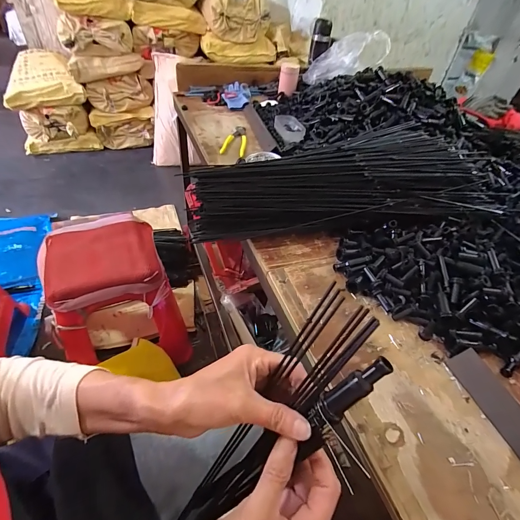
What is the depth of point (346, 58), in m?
1.012
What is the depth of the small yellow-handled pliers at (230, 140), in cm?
86.4
